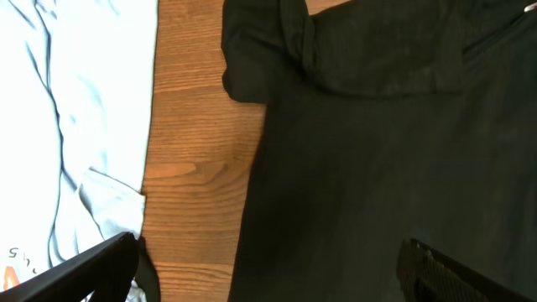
To face the black fabric seen at (x=394, y=80) head-on, the hand should translate 13.2 centimeters to the right and 1.4 centimeters up.
